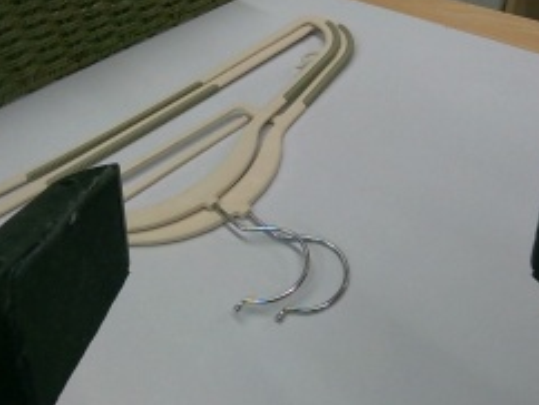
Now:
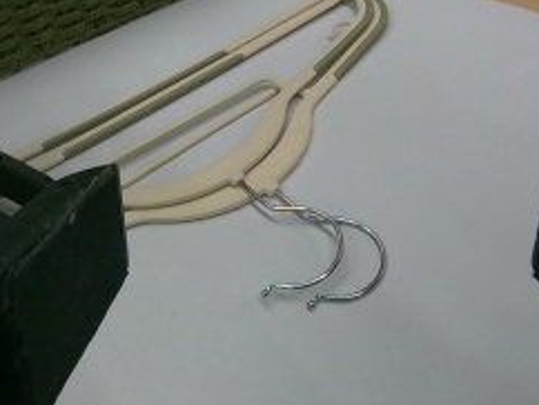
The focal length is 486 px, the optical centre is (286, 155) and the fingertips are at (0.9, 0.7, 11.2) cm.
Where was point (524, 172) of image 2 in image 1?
[490, 188]
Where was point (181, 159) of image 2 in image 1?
[158, 185]
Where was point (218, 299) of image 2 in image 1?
[193, 316]
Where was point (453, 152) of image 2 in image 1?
[415, 171]
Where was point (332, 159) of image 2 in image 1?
[301, 181]
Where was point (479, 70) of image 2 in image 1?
[439, 94]
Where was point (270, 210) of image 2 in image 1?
[242, 230]
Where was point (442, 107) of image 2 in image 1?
[404, 130]
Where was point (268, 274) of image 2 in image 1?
[240, 291]
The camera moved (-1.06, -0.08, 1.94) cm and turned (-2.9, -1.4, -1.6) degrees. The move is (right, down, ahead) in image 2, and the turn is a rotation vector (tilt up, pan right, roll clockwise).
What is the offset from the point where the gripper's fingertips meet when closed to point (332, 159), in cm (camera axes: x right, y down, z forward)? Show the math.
Same point in image 1: (301, 181)
Lens distortion: small
With the camera's turn undone = (301, 181) rotated by (2.9, 1.4, 1.6) degrees = (312, 157)
Parallax in x = 312 − 332 = -20 px
Pixels from centre = 312 − 286 = 26 px
Depth = (focal length × move right − pixels from centre × move ahead) ÷ parallax = (486 × (-1.06) − 26 × 1.94) ÷ (-20) = (-515.16 − 50.44) ÷ (-20) = -565.6 ÷ (-20) = 28.3 cm
Right of the camera = (x − centre x) × depth ÷ focal length = (332 − 286) × 28.3 ÷ 486 = 2.7 cm
Down from the camera = (y − centre y) × depth ÷ focal length = (159 − 155) × 28.3 ÷ 486 = 0.2 cm
Offset = (right, down, depth) − fingertips = (2.7, 0.2, 28.3) − (0.9, 0.7, 11.2) = (1.8, -0.5, 17.1) cm
Between the fingers? no
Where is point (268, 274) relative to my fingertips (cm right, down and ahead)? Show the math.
Same point in image 1: (240, 291)
Lens distortion: small
With the camera's turn undone = (240, 291) rotated by (2.9, 1.4, 1.6) degrees = (249, 263)
Parallax in x = 249 − 268 = -19 px
Pixels from centre = 249 − 286 = -37 px
Depth = (focal length × move right − pixels from centre × move ahead) ÷ parallax = (486 × (-1.06) − (-37) × 1.94) ÷ (-19) = (-515.16 − (-71.78)) ÷ (-19) = -443.38 ÷ (-19) = 23.3 cm
Right of the camera = (x − centre x) × depth ÷ focal length = (268 − 286) × 23.3 ÷ 486 = -0.9 cm
Down from the camera = (y − centre y) × depth ÷ focal length = (274 − 155) × 23.3 ÷ 486 = 5.7 cm
Offset = (right, down, depth) − fingertips = (-0.9, 5.7, 23.3) − (0.9, 0.7, 11.2) = (-1.8, 5.0, 12.1) cm
Between the fingers? no
